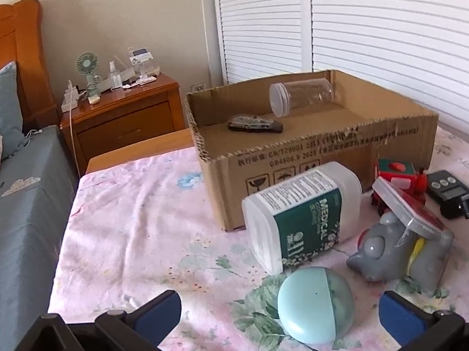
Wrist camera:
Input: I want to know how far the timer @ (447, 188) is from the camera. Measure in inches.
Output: 11.7
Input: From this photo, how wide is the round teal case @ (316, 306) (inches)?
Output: 2.1
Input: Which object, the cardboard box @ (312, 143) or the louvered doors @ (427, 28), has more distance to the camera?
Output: louvered doors
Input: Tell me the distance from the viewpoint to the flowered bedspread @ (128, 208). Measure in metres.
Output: 0.317
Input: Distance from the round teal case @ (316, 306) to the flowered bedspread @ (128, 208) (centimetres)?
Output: 24.4
